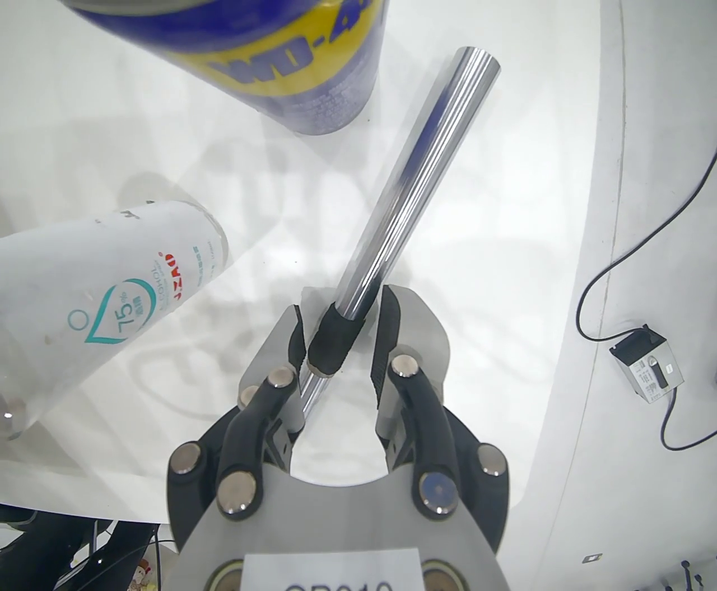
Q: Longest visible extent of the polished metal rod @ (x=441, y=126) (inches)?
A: 4.3 in
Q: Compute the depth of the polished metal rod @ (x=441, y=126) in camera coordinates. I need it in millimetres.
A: 91 mm
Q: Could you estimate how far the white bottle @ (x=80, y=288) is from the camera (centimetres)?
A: 6.0 cm
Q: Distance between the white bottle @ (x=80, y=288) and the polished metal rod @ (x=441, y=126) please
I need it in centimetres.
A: 11.4 cm
